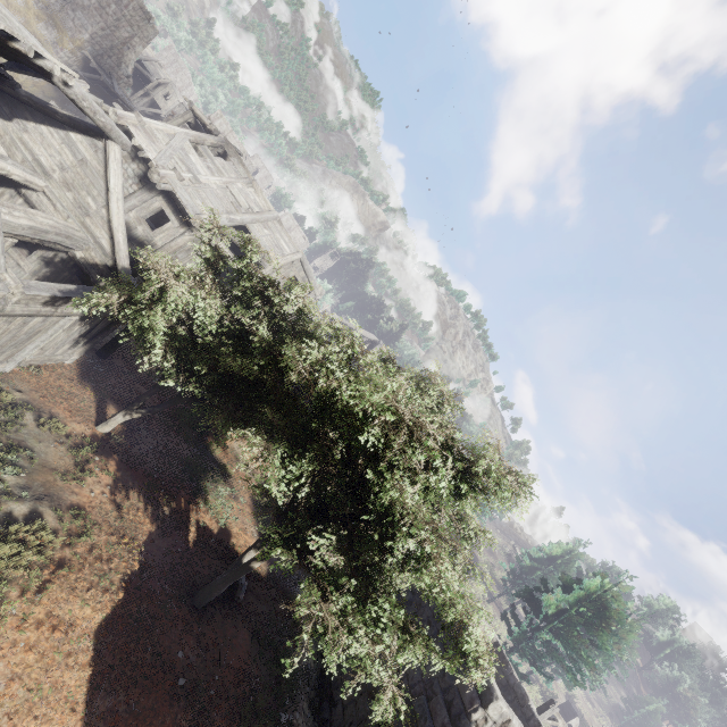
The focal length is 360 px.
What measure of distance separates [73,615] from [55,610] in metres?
0.32

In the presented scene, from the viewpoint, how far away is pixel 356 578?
711 cm

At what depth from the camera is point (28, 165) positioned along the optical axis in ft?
37.2

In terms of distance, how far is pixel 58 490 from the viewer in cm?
853

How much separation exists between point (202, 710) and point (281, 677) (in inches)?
96.2

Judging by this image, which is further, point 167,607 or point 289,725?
point 289,725

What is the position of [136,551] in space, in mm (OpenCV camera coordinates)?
(-5479, 4546, 8789)

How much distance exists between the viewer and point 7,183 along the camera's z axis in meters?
11.5

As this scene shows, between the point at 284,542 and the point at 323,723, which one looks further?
the point at 323,723

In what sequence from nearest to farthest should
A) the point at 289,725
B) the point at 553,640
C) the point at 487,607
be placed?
the point at 289,725, the point at 553,640, the point at 487,607

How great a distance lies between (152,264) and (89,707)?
322 inches

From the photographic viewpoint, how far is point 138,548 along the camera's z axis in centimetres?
902

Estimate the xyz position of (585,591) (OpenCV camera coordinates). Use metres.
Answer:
(13.48, 13.82, 22.06)

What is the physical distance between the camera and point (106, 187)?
11.8m

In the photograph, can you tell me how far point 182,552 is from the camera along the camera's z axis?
994 centimetres

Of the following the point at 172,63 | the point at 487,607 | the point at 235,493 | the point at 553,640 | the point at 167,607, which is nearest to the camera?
the point at 167,607

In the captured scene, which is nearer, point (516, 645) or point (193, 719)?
point (193, 719)

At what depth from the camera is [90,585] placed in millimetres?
7328

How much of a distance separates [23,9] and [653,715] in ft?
303

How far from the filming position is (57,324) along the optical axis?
10.1m

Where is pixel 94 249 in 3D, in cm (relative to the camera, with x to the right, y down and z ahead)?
(-871, -370, 1178)

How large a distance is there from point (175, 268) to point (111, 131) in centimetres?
631

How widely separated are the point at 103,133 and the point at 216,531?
43.3ft
